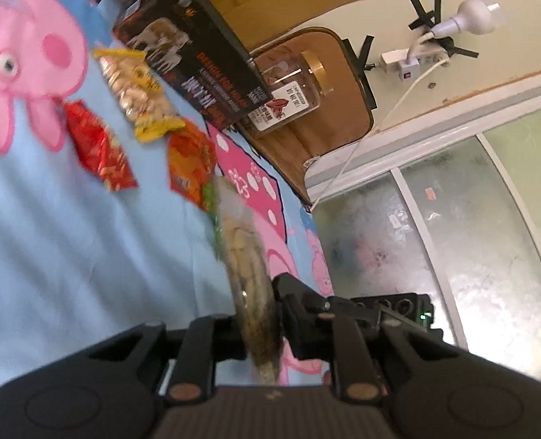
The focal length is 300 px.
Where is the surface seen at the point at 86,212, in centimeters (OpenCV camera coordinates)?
(-9.7, -0.5, 13.8)

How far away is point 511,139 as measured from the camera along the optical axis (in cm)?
59.4

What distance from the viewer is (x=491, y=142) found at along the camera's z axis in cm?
61.9

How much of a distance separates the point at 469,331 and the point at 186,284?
2.059ft

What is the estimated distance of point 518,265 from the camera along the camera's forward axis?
508 mm

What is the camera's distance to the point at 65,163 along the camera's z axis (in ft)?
0.44

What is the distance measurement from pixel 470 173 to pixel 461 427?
77.1 centimetres

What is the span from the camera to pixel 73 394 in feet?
0.16

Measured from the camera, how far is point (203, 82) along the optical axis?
0.993 ft

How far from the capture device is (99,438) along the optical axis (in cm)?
3.9

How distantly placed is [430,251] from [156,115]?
62.9cm

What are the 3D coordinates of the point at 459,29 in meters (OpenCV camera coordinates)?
(0.332, -0.344, 0.373)

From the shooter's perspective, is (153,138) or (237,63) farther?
(237,63)

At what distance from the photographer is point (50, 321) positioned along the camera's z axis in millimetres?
96

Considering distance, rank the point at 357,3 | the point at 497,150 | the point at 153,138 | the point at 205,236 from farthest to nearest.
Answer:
1. the point at 497,150
2. the point at 357,3
3. the point at 205,236
4. the point at 153,138

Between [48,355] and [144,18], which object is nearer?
[48,355]

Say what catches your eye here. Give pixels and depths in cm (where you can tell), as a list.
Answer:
- black carton (190, 53): 26.6 cm
- red packet (100, 149): 14.2 cm
- glass jar (291, 89)
- cartoon-print bedspread (25, 238): 9.8 cm

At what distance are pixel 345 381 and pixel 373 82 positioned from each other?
66.6 cm
